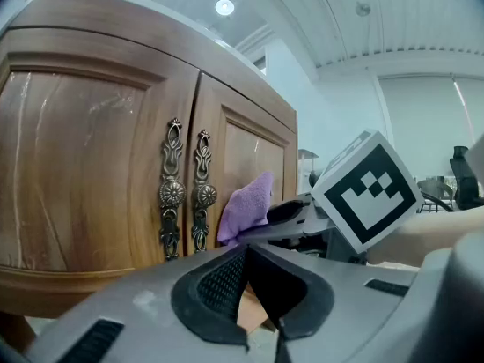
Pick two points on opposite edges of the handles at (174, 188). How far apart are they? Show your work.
Actual size ≈ 2.2 cm
Opposite edges: (158, 188), (185, 188)
Size in the image = 185 - 158 = 27 px
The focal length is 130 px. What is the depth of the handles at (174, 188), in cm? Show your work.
Depth = focal length * actual size / size in the image = 130 * 2.2 / 27 = 10.6 cm
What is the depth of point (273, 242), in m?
0.129
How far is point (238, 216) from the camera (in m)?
0.158
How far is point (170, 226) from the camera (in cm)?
11.5
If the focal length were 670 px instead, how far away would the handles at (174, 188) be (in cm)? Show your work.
Depth = focal length * actual size / size in the image = 670 * 2.2 / 27 = 54.6 cm
